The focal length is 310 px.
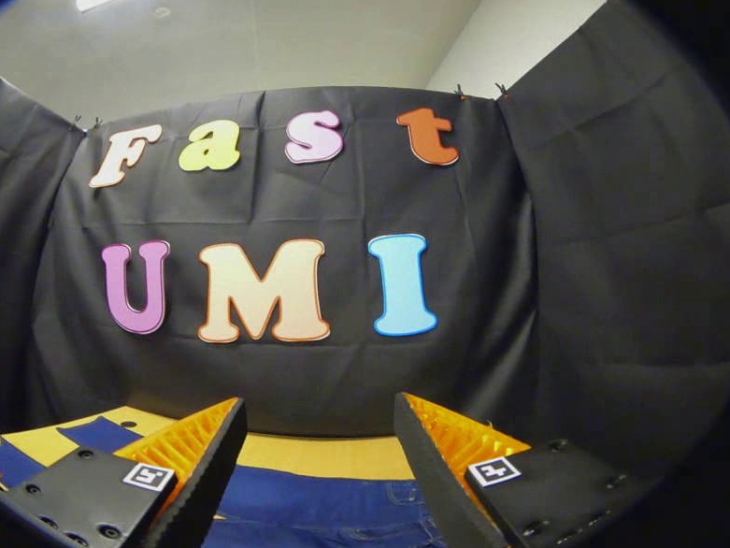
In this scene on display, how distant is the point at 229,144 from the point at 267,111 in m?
0.205

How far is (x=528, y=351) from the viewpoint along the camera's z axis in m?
0.836

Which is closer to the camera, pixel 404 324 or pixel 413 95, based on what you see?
pixel 404 324

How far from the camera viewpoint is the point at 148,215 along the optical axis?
0.719m

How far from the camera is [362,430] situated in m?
0.730

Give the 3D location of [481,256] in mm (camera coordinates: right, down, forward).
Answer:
(352, -56, 845)

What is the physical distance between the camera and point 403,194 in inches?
33.77

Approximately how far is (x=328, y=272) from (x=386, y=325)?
0.221 meters

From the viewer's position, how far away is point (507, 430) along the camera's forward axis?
802 mm

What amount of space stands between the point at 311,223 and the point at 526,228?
2.293ft

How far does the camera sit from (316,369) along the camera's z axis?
2.404 feet

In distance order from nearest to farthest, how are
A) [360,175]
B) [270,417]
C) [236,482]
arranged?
[236,482], [270,417], [360,175]

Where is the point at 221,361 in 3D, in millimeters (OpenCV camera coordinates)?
(-381, 274, 707)

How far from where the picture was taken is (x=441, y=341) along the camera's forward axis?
0.784 meters

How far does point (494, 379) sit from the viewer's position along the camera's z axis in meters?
0.823

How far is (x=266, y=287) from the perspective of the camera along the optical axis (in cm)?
75.2

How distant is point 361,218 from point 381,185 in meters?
0.139

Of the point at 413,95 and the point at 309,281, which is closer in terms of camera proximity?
the point at 309,281

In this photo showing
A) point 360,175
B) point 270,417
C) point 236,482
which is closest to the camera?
point 236,482

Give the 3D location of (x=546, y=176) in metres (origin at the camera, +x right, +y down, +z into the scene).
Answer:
(0.623, -0.357, 0.817)

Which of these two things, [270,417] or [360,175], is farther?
[360,175]

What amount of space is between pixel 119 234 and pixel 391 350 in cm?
91.0

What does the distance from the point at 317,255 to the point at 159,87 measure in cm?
217.0
